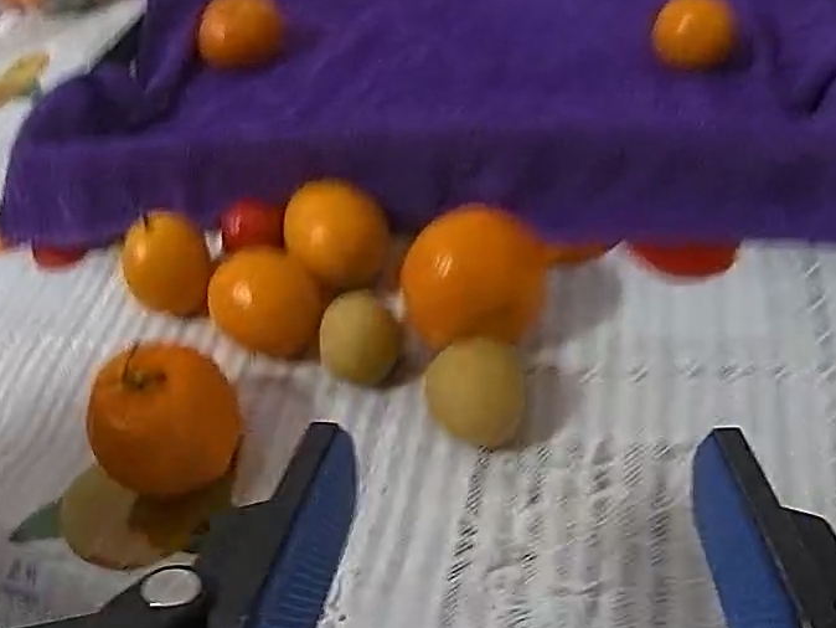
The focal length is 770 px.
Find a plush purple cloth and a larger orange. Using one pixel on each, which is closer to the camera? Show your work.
Plush purple cloth: at (462, 61), depth ≈ 33.1 cm
Larger orange: at (476, 268), depth ≈ 19.9 cm
Compare the depths: 19.9 < 33.1
Closer to the camera: larger orange
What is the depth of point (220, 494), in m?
0.191
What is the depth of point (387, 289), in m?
0.242
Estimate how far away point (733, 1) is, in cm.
34.3
